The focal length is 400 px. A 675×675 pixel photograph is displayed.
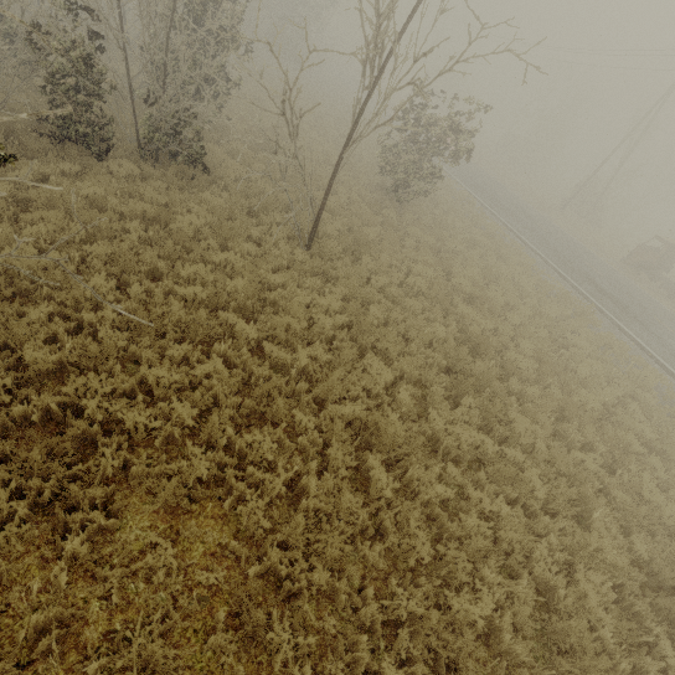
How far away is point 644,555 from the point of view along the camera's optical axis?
7.08 metres

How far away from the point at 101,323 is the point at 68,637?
172 inches

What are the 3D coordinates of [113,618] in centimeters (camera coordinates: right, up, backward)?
(-227, -285, -390)

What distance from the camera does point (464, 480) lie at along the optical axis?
7.20m

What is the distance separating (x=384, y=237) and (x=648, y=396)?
355 inches

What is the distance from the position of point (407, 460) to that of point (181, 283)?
5448 mm

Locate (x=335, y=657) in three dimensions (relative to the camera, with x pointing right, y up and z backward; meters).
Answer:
(-0.03, -3.56, -4.38)

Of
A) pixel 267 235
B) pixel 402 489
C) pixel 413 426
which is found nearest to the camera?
pixel 402 489

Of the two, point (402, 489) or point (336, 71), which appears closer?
point (402, 489)

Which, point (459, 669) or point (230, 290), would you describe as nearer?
point (459, 669)

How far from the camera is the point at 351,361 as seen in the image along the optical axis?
7.89 meters

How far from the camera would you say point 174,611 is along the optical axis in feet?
12.8

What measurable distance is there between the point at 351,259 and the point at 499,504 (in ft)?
25.8

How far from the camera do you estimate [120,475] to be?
496 centimetres

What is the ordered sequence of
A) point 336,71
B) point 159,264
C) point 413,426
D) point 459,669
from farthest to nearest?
point 336,71 > point 159,264 > point 413,426 > point 459,669

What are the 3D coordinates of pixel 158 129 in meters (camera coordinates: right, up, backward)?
(-5.13, 5.92, -11.22)

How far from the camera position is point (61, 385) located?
5582 millimetres

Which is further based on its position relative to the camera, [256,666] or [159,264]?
[159,264]

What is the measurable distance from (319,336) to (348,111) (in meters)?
31.3

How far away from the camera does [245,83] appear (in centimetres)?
2573

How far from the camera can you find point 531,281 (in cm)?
1631
